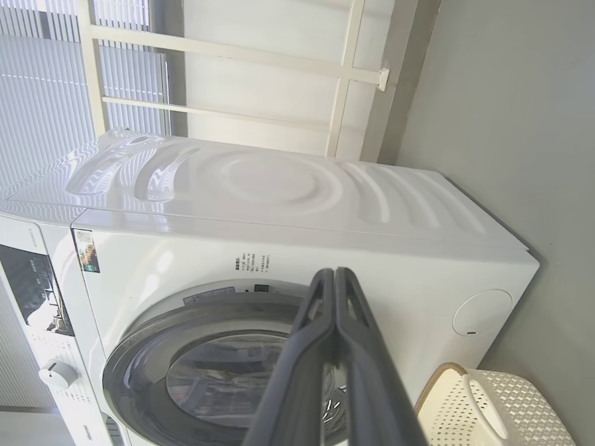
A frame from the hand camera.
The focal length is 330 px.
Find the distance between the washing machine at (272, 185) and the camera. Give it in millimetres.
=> approx. 573 mm
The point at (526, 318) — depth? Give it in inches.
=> approx. 20.2 in
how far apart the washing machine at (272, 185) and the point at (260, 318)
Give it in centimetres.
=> approx. 24.0 cm
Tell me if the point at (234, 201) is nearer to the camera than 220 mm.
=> nope
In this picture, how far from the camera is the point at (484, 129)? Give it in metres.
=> approx. 0.657 m
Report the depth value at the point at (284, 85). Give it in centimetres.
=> approx. 106.5 cm
